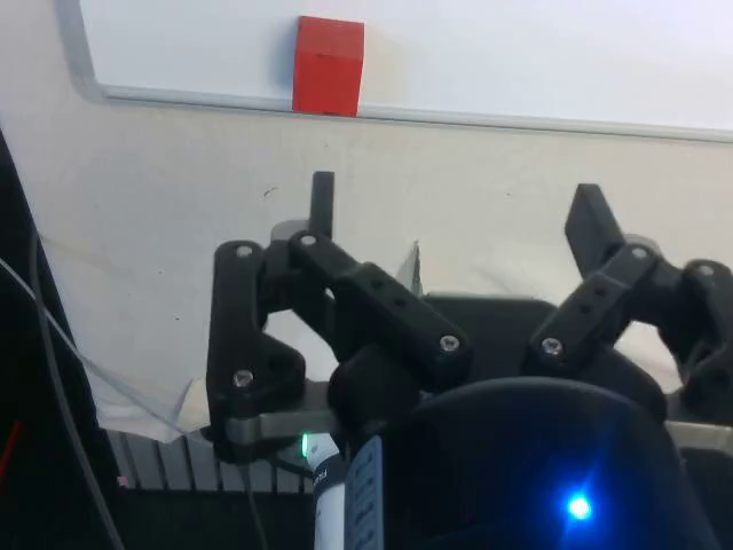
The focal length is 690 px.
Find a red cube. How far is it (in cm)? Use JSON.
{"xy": [330, 64], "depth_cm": 49.3}
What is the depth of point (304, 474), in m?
1.009
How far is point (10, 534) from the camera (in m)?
1.048
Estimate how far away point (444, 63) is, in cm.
55.4
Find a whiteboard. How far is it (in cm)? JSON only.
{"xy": [515, 46], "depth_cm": 54.5}
